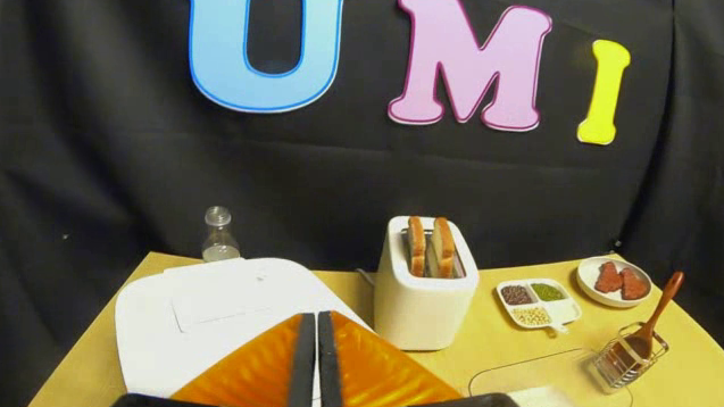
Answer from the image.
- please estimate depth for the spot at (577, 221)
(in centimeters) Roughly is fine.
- 85 centimeters
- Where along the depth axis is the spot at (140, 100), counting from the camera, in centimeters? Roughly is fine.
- 55 centimeters
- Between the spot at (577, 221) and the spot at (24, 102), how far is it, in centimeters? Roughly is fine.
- 134 centimeters
